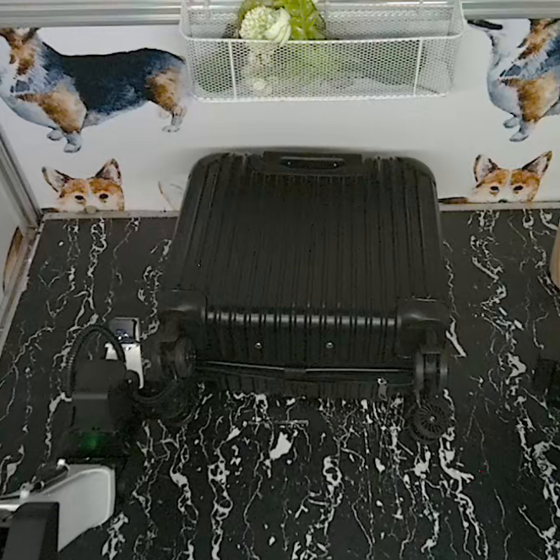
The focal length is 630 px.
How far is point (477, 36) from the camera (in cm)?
101.5
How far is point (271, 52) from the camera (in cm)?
87.4
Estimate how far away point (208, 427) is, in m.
0.952
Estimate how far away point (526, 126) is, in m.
1.153
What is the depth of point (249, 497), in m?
0.883
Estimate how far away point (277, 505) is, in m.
0.876
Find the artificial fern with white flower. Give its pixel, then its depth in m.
(267, 26), 0.844 m
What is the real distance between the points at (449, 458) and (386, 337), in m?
0.238
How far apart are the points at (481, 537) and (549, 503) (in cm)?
11.3
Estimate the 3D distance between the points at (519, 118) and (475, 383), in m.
0.488
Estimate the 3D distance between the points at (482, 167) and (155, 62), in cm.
63.6
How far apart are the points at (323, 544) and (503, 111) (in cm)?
78.5
